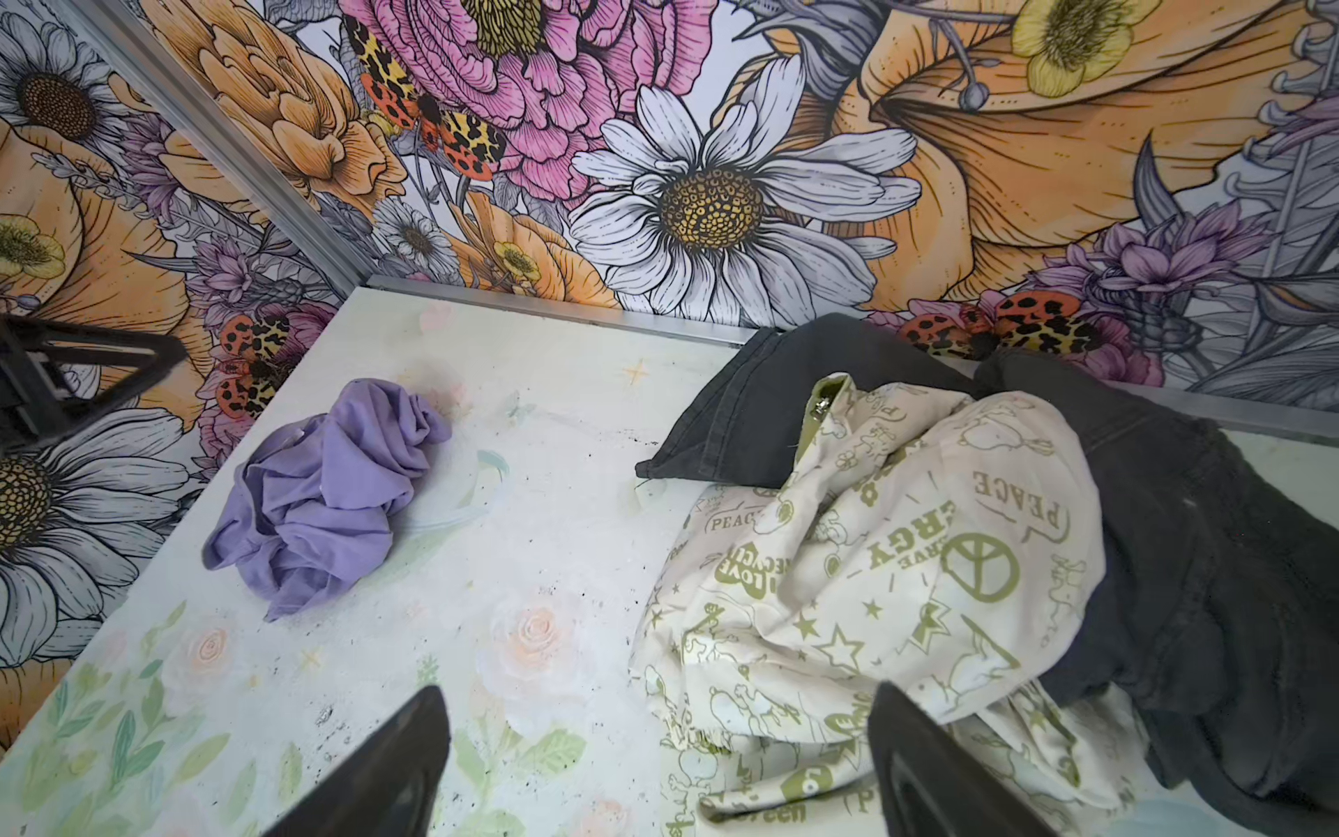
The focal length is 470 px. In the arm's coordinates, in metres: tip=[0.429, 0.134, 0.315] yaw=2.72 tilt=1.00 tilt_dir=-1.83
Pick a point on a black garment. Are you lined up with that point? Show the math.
Black garment: at (732, 440)
Spot straight below the gripper: (739, 720)
Gap right in the image ≈ 0.008 m
Gap up in the image ≈ 0.201 m
Image right, in the arm's axes = (cos(yaw), sin(yaw)) = (cos(2.72), sin(2.72)) = (-0.912, 0.409)
Image up, in the arm's axes = (-sin(yaw), cos(yaw)) = (-0.409, -0.912)
Move = gap right * image right + gap up * image up = 0.008 * (-0.912, 0.409) + 0.201 * (-0.409, -0.912) = (-0.090, -0.180) m
Goal = tip + move = (0.429, 0.134) + (-0.090, -0.180) = (0.339, -0.046) m
Length of the move = sqrt((-0.090)^2 + (-0.180)^2) = 0.201 m
Lined up (within 0.02 m)? 0.201 >= 0.02, so no
